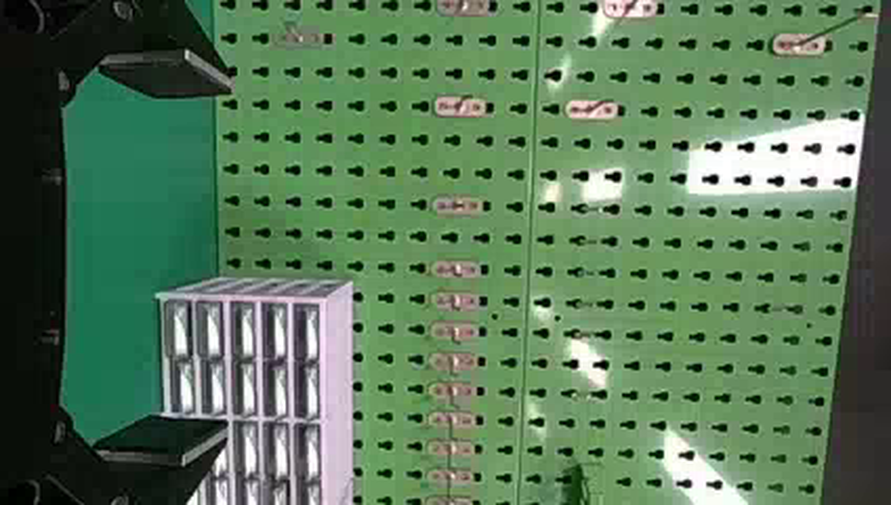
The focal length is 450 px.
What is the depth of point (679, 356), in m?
0.724
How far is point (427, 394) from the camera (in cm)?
74.3
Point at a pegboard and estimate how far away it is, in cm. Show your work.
Location: (650, 240)
Edge pixels: (221, 252), (845, 252)
Apparent size = 845 − 221 = 624 px
Actual size ≈ 98.7 cm
Distance from the camera = focal length × actual size / apparent size = 450 × 98.7 / 624 = 71.2 cm
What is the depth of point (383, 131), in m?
0.701
